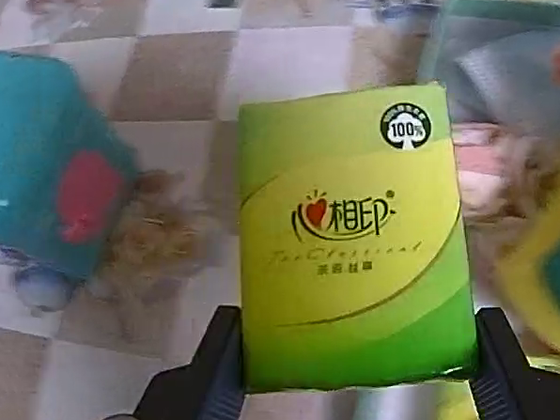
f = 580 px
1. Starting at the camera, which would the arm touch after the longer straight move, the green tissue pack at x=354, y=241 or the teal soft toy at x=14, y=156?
the teal soft toy
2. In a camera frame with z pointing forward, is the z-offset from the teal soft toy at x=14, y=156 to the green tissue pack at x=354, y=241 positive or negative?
negative
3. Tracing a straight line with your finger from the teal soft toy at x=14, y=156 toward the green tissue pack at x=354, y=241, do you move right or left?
right
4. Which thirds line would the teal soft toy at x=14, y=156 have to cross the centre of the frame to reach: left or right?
right
